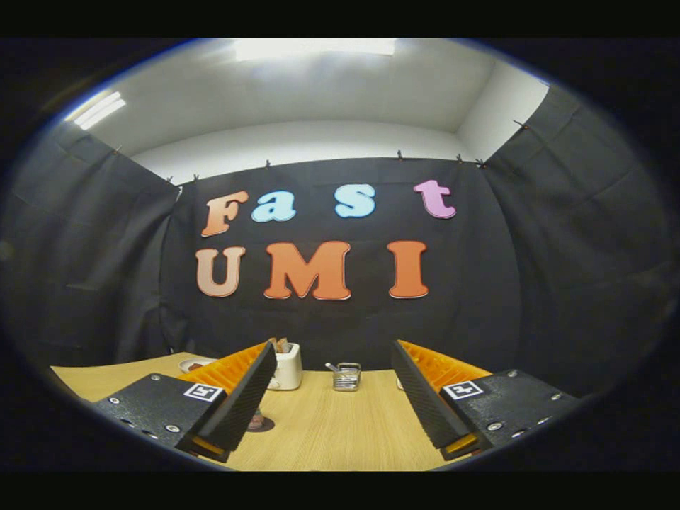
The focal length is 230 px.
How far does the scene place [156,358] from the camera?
0.705m

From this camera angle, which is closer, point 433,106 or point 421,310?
point 421,310

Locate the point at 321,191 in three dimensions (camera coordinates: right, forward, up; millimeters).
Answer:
(-86, 1109, 361)

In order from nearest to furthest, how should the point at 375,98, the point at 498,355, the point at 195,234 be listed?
1. the point at 498,355
2. the point at 195,234
3. the point at 375,98

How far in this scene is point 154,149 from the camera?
166.3cm

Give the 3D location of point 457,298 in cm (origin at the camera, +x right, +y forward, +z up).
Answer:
(53.0, 92.7, -21.6)

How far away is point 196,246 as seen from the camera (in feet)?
3.470

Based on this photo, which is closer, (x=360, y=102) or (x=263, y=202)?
(x=263, y=202)

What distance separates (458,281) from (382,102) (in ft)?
6.491

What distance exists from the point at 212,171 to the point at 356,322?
1.673 metres

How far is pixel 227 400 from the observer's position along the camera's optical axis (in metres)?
0.065

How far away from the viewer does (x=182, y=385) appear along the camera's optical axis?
61 mm

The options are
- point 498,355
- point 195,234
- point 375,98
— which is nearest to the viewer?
point 498,355

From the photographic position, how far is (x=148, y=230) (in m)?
0.886

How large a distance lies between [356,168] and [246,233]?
681 mm

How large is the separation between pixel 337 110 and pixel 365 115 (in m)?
0.280

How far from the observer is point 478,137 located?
172.0 centimetres

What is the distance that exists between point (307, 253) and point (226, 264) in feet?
1.329

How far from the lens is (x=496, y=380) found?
0.207ft

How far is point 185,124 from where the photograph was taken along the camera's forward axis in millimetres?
1546

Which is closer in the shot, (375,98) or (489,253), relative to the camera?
(489,253)

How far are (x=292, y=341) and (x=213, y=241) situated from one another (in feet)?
2.278

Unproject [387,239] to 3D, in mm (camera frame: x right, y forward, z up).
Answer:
(211, 1023, 83)
